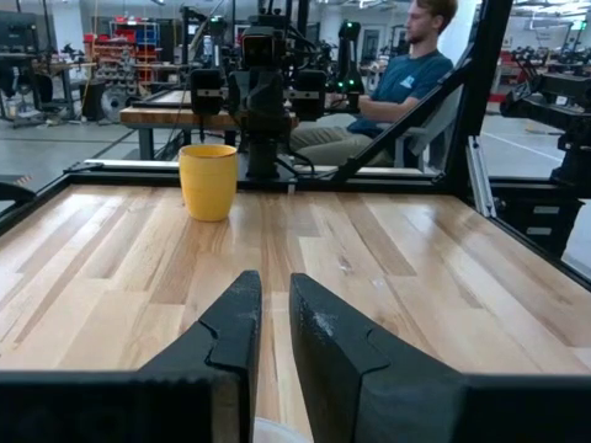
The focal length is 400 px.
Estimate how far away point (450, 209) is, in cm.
70.1
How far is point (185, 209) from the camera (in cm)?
67.7
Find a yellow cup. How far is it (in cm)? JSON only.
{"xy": [208, 160], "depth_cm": 58.6}
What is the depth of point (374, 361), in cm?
6.1
